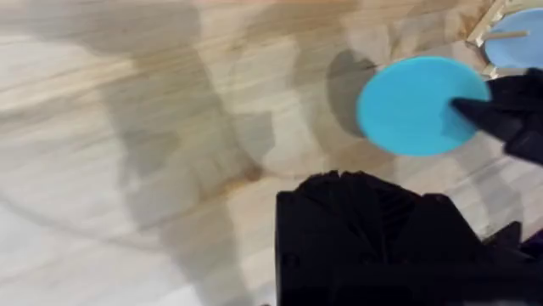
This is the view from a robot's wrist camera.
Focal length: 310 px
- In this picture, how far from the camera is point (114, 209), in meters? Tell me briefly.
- The distance between the lens and point (114, 209) is 0.297 meters.
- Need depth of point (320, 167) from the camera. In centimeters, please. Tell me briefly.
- In camera coordinates, point (320, 167) has a depth of 38.9 centimeters.
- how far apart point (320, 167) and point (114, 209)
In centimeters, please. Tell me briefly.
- distance from point (320, 167) to point (114, 209) is roughly 23.5 centimeters
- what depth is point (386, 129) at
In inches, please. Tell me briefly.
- Measured from the camera, point (386, 129) is 12.7 inches away.
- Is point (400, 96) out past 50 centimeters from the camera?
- No.
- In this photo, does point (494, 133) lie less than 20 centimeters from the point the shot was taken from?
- No.
